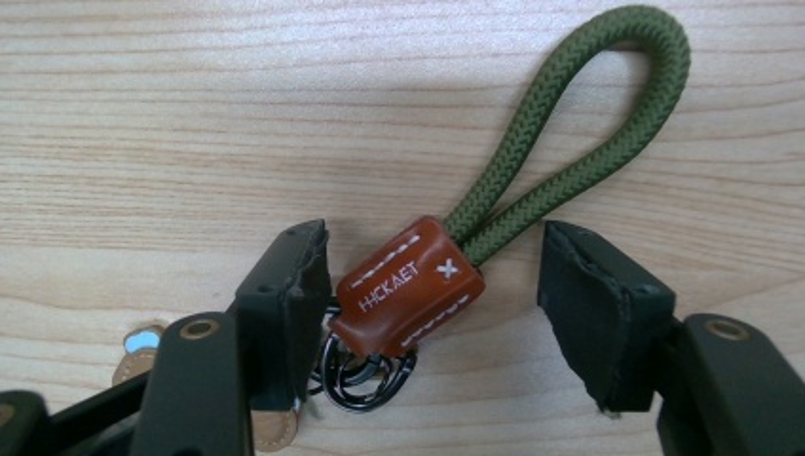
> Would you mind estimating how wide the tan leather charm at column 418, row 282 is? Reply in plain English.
In reality, the tan leather charm at column 418, row 282 is 2.2 cm wide.
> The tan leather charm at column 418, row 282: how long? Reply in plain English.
The overall length of the tan leather charm at column 418, row 282 works out to 3.3 cm.
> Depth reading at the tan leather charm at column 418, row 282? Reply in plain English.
Measured from the camera, the tan leather charm at column 418, row 282 is 9.4 cm away.
